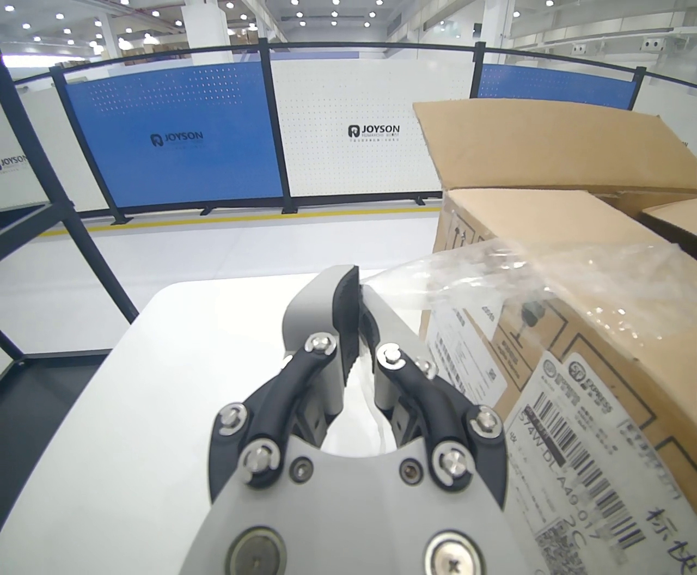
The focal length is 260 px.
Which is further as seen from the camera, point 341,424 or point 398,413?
point 341,424

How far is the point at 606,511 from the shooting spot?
0.247 ft

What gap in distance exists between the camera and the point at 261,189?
2173 mm

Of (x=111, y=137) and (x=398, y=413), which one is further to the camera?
(x=111, y=137)

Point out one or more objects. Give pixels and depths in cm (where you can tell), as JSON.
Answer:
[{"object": "cardboard box", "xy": [545, 217], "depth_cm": 14.8}, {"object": "fence panels", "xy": [173, 141], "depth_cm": 189.0}, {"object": "clear plastic bag", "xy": [516, 276]}, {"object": "white shipping label", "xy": [587, 436], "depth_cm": 8.5}]

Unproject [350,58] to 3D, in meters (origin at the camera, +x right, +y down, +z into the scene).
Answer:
(-0.045, -1.606, 1.760)

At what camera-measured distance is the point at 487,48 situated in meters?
1.71

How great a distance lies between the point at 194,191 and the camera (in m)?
2.12

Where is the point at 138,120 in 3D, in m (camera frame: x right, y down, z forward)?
(-1.593, -1.216, 1.780)

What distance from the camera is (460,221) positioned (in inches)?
6.73

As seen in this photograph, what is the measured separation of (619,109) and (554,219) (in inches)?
122.49

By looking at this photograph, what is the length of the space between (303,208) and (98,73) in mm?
1725

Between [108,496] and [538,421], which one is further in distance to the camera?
[108,496]

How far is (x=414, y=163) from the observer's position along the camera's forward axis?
7.059ft

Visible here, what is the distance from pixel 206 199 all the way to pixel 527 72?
2701 mm

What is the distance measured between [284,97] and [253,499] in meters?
2.30

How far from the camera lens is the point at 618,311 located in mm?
83

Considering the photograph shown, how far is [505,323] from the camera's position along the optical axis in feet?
0.43
